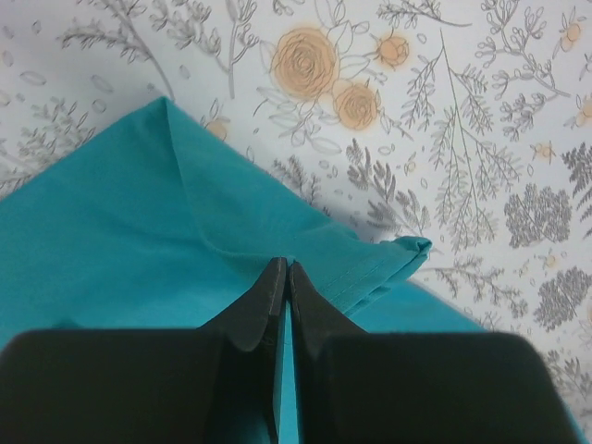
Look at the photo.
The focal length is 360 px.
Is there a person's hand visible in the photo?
No

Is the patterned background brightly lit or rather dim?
Rather dim

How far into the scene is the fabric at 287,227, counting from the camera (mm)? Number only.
222

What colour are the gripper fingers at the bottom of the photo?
Black

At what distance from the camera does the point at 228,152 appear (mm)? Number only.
209

